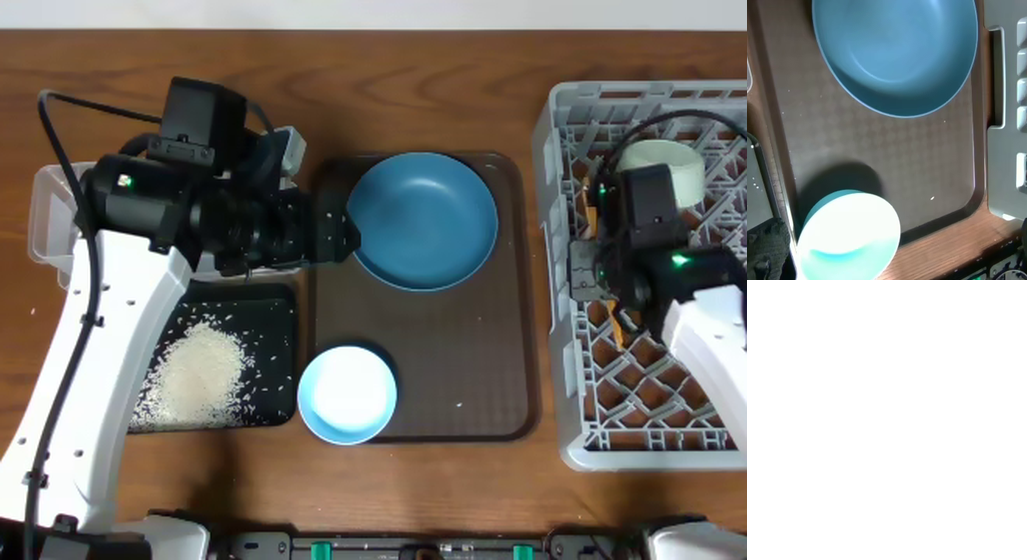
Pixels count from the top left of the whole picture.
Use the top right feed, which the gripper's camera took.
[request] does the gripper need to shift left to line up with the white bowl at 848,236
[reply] yep
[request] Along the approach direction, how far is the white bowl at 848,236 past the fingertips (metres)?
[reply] approx. 0.173 metres
